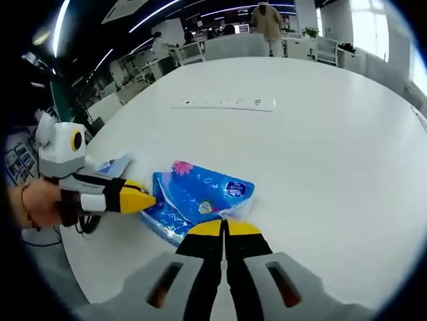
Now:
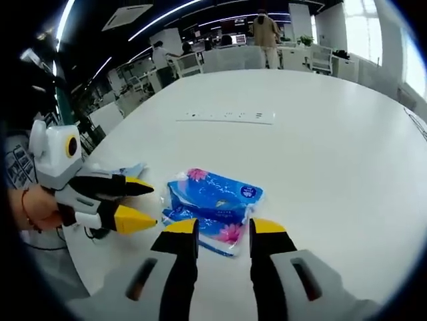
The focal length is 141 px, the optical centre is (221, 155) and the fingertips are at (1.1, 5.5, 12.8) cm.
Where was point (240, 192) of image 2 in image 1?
[226, 188]
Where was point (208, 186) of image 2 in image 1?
[192, 180]
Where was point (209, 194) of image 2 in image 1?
[193, 189]
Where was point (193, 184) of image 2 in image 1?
[176, 178]
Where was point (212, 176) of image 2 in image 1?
[197, 170]
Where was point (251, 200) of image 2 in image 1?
[239, 198]
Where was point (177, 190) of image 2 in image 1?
[161, 183]
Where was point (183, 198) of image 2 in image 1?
[166, 194]
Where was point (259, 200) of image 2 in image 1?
[249, 198]
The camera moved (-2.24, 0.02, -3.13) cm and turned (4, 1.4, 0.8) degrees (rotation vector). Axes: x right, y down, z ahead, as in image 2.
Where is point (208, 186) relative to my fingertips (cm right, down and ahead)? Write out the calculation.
In image 1: (192, 180)
Lens distortion: small
With the camera's turn undone = (192, 180) rotated by (-4, -1.4, -0.8) degrees = (188, 191)
Shift in x = 188 − 208 = -20 px
Pixels from centre = 188 − 221 = -33 px
Depth = (focal length × move right − pixels from centre × move ahead) ÷ shift = (141 × (-2.24) − (-33) × (-3.13)) ÷ (-20) = (-315.84 − 103.29) ÷ (-20) = -419.13 ÷ (-20) = 21.0 cm
Right of the camera = (x − centre x) × depth ÷ focal length = (208 − 221) × 21.0 ÷ 141 = -1.9 cm
Down from the camera = (y − centre y) × depth ÷ focal length = (186 − 155) × 21.0 ÷ 141 = 4.6 cm
Offset = (right, down, depth) − fingertips = (-1.9, 4.6, 21.0) − (1.1, 5.5, 12.8) = (-3.0, -0.9, 8.2) cm
Between the fingers? no
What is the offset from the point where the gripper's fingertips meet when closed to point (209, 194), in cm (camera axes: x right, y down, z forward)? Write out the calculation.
In image 1: (193, 189)
Lens distortion: small
With the camera's turn undone = (193, 189) rotated by (-4, -1.4, -0.8) degrees = (189, 200)
Shift in x = 189 − 209 = -20 px
Pixels from centre = 189 − 221 = -32 px
Depth = (focal length × move right − pixels from centre × move ahead) ÷ shift = (141 × (-2.24) − (-32) × (-3.13)) ÷ (-20) = (-315.84 − 100.16) ÷ (-20) = -416 ÷ (-20) = 20.8 cm
Right of the camera = (x − centre x) × depth ÷ focal length = (209 − 221) × 20.8 ÷ 141 = -1.8 cm
Down from the camera = (y − centre y) × depth ÷ focal length = (194 − 155) × 20.8 ÷ 141 = 5.8 cm
Offset = (right, down, depth) − fingertips = (-1.8, 5.8, 20.8) − (1.1, 5.5, 12.8) = (-2.9, 0.3, 8.0) cm
Between the fingers? no
